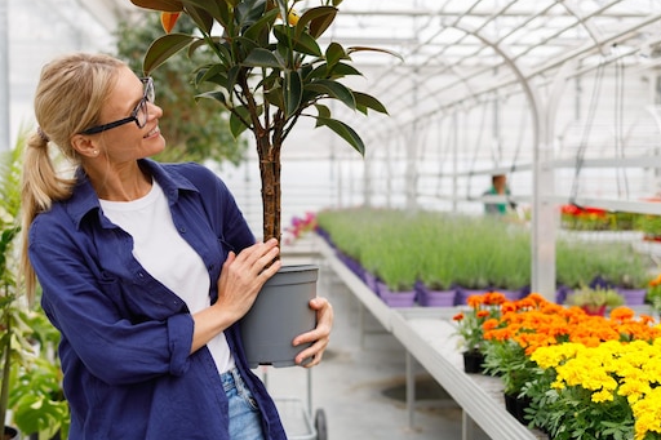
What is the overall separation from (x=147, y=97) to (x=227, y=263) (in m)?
0.34

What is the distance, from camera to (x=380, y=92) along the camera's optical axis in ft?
26.2

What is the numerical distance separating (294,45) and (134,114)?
327mm

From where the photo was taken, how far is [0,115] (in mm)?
4794

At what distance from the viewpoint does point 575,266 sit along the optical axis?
4320 millimetres

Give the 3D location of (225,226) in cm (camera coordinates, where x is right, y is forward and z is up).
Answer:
(-22, 155, -1)

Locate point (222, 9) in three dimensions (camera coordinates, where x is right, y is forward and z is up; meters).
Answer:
(-0.20, 1.36, 0.38)

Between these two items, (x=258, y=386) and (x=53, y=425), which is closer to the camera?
(x=258, y=386)

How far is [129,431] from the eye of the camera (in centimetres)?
130

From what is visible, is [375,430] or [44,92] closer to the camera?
[44,92]

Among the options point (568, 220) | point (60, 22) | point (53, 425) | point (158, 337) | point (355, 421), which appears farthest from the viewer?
point (568, 220)

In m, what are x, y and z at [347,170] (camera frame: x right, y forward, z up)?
(0.36, 15.69, 1.02)

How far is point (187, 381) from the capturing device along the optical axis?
130 centimetres

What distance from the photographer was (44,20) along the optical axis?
601 centimetres

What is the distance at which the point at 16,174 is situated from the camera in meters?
3.15

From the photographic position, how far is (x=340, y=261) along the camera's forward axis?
6860 mm

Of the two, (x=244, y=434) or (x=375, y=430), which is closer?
(x=244, y=434)

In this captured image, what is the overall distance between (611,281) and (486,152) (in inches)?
412

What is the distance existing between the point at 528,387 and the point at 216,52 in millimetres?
1242

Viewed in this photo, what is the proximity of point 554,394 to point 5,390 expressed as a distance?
6.18 ft

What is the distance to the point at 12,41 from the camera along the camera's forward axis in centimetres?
503

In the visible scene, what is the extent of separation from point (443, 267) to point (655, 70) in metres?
9.18

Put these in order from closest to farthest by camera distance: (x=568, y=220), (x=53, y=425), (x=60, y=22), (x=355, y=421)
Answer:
1. (x=53, y=425)
2. (x=355, y=421)
3. (x=60, y=22)
4. (x=568, y=220)
